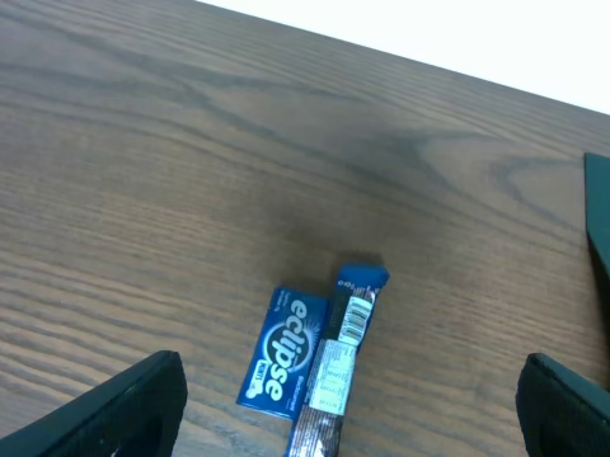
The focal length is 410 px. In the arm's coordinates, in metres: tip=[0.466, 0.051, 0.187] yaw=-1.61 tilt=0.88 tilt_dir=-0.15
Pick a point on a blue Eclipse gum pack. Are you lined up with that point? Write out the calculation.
Blue Eclipse gum pack: pixel (273, 386)
Where the gripper would land, going straight down: (310, 396)
Offset right in the picture ≈ -0.022 m
Offset up in the picture ≈ 0.005 m
Picture right, in the arm's axes = (cos(yaw), sin(yaw)) = (cos(-1.61), sin(-1.61)) = (-0.039, -0.999)
Picture up, in the arm's axes = (-sin(yaw), cos(yaw)) = (0.999, -0.039)
Move = offset right · picture right + offset up · picture up = -0.022 · (-0.039, -0.999) + 0.005 · (0.999, -0.039) = (0.006, 0.022) m
New position = tip + move = (0.466, 0.051) + (0.006, 0.022) = (0.472, 0.073) m
Length of the move = √(0.006² + 0.022²) = 0.023 m
Lined up (within 0.02 m)? 0.023 ≥ 0.02, so no
